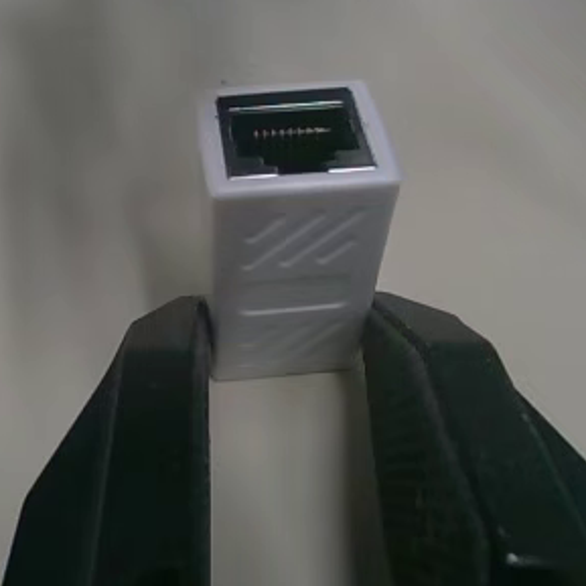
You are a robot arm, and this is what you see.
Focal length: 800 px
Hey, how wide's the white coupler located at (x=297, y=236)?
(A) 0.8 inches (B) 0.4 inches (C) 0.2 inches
A
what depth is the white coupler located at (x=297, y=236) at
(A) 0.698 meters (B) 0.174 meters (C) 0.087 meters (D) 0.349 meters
C
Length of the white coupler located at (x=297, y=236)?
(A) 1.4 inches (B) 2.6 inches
A
